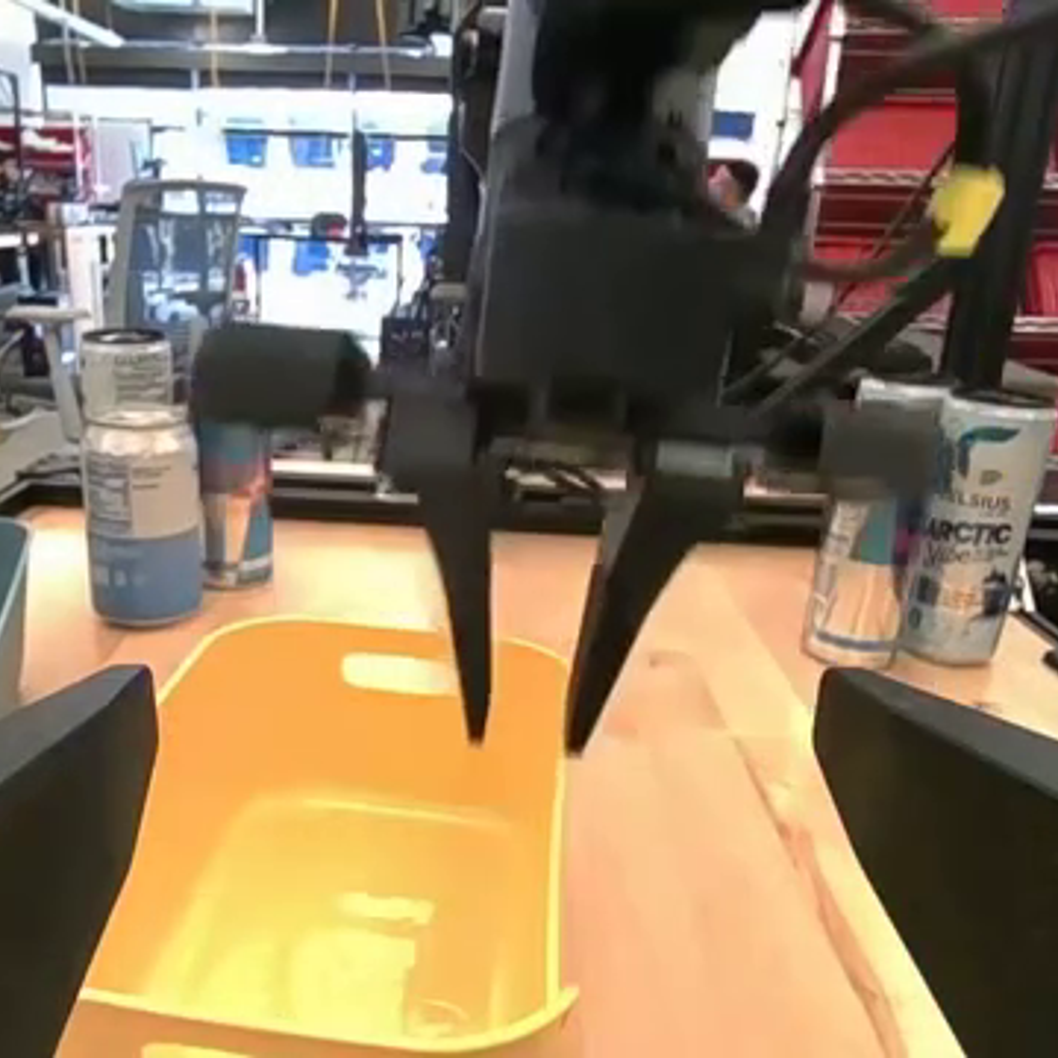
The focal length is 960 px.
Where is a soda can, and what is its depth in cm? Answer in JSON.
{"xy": [997, 424], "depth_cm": 53.8}
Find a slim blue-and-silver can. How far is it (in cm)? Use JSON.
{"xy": [242, 512], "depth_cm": 61.3}
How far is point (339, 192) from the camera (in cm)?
376.9
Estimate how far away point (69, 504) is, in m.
0.78
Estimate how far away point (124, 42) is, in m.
3.96
